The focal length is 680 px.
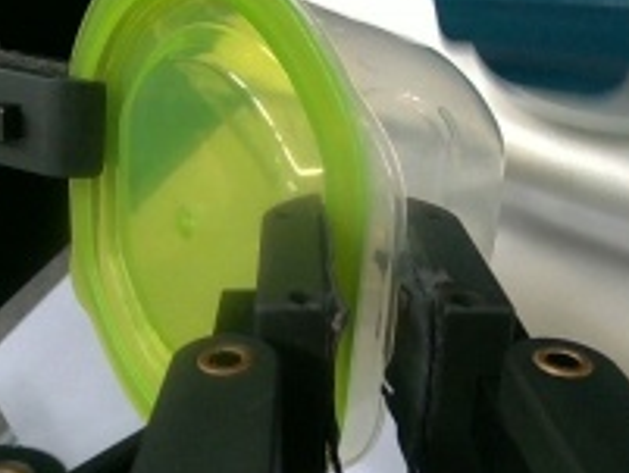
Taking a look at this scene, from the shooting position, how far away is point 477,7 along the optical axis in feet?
0.508

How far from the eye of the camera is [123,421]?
0.469m

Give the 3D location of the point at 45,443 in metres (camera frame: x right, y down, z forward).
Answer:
(-0.196, 0.150, 0.488)

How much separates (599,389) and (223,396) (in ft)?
0.119

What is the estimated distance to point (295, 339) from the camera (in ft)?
0.248

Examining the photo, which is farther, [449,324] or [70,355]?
[70,355]

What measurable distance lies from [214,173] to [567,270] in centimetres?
29.3

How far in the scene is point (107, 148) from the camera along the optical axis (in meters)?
0.171

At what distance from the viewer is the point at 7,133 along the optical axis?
0.158 m

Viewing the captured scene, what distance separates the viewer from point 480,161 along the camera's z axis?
0.521 ft

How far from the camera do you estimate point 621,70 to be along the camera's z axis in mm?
144

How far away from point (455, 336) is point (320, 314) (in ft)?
0.050

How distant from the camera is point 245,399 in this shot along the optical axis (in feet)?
0.209

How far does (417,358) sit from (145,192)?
3.88 inches

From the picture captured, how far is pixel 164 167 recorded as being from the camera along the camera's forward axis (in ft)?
0.508

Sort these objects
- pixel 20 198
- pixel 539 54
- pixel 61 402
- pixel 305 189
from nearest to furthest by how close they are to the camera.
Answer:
pixel 305 189
pixel 539 54
pixel 61 402
pixel 20 198

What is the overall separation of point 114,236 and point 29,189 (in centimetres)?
131.6

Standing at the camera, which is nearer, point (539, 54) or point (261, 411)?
point (261, 411)

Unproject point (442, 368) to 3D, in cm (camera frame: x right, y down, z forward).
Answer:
(1.4, 1.5, 7.8)

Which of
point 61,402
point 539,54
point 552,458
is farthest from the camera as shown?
point 61,402

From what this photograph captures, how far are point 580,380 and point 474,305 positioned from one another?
0.046ft

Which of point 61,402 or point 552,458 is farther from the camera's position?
point 61,402

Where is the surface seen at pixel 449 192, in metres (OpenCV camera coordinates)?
(0.030, -0.010, 0.154)
